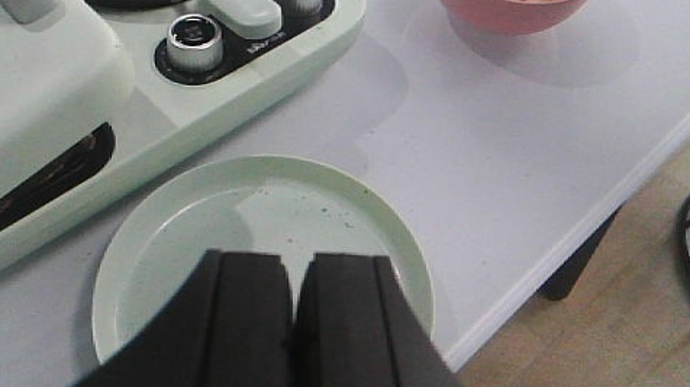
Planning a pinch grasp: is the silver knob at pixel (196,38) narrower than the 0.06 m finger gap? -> yes
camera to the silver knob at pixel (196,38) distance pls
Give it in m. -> 0.426
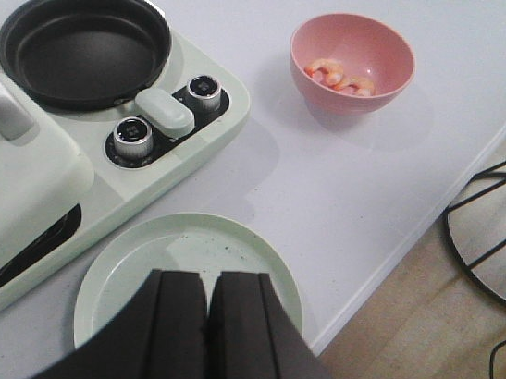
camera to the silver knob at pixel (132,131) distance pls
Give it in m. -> 0.388
